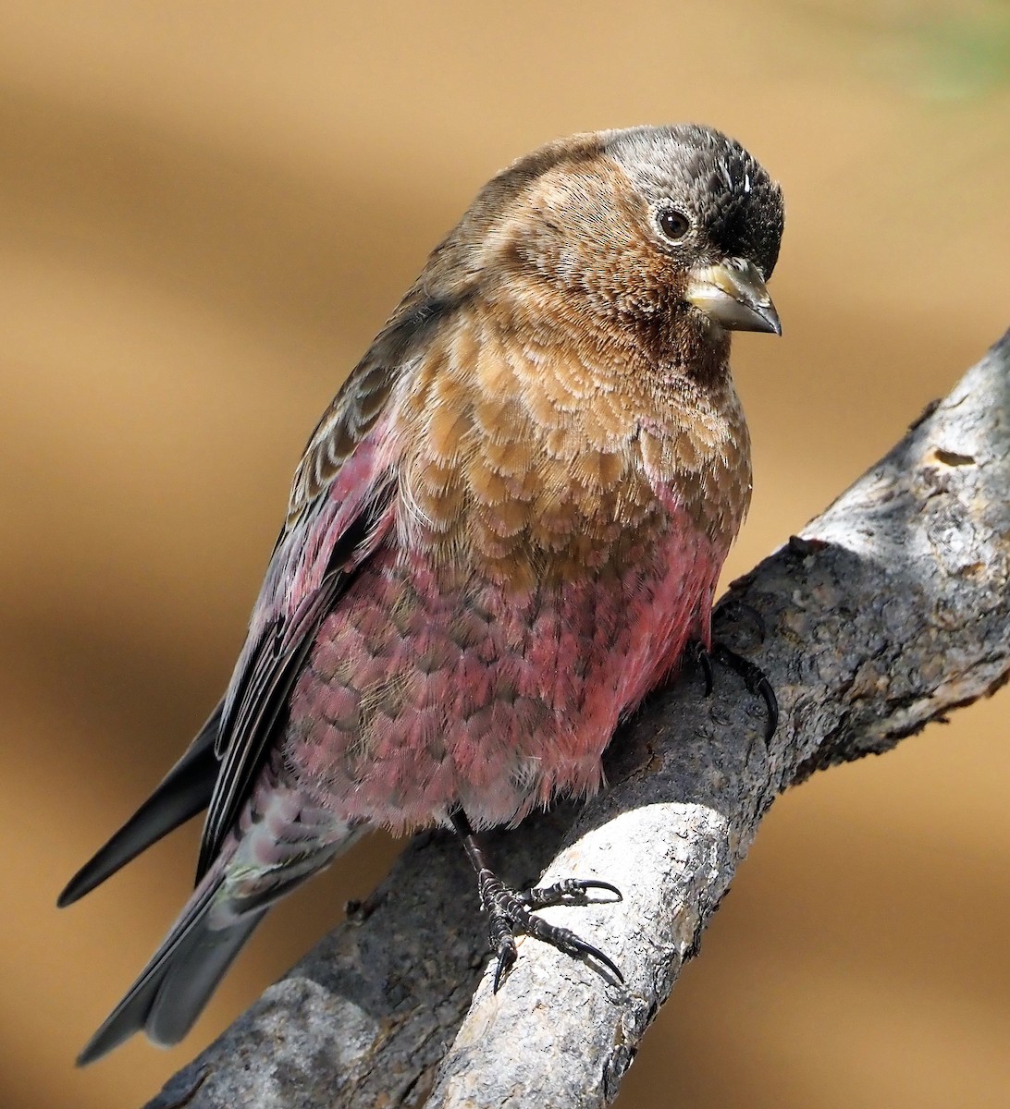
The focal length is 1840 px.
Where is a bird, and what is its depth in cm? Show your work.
Position in the image: (485, 543)
Edges: (172, 1042), (725, 138)
Size in pixels = sqrt((725 - 172)**2 + (1042 - 138)**2) = 1060 px
Actual size ~ 14.0 cm
Depth = focal length * actual size / size in pixels = 1840 * 14.0 / 1060 = 24.3 cm
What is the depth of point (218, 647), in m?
0.328
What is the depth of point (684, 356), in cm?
24.3
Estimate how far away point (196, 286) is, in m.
0.330
